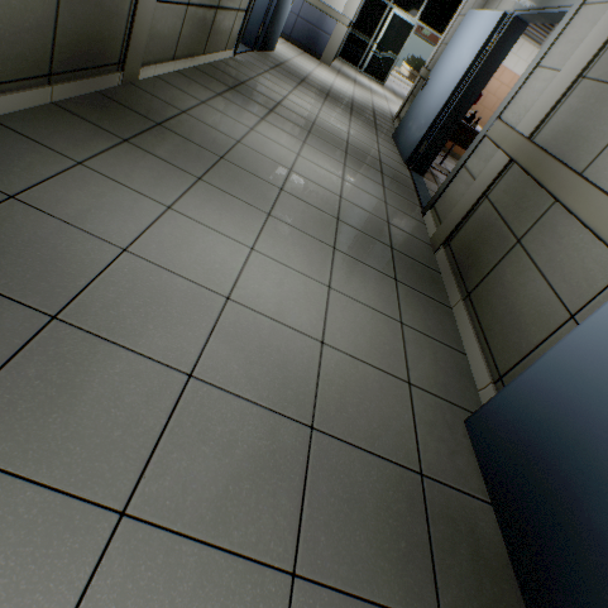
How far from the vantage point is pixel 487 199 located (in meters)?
3.23

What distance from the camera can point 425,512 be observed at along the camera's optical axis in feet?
5.02

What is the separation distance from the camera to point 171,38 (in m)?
3.65

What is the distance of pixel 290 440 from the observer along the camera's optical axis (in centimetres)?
148

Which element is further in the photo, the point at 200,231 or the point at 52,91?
the point at 52,91

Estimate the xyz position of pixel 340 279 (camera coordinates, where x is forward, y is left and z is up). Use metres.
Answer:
(2.50, -0.23, 0.15)

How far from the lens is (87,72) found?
2683 mm

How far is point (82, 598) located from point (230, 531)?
37cm

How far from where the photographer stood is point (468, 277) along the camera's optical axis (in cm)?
297

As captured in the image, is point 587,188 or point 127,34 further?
point 127,34

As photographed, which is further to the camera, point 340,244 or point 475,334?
point 340,244

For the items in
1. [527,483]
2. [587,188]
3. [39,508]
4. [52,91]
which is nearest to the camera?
[39,508]

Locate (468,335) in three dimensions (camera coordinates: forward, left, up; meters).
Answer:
(2.62, -1.07, -0.20)

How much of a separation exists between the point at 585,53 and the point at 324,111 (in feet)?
12.4

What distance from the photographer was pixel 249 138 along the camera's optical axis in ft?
11.8

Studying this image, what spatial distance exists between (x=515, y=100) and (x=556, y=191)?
169 cm

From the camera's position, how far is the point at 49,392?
121 centimetres

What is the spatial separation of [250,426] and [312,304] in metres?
0.88

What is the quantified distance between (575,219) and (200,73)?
401 cm

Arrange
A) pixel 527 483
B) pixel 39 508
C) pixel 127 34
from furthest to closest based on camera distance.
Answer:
pixel 127 34 > pixel 527 483 > pixel 39 508

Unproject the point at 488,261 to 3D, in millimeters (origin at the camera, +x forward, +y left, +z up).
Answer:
(2820, -1298, 306)

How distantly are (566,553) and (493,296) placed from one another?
1561 mm

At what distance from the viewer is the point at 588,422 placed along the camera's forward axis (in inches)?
56.2
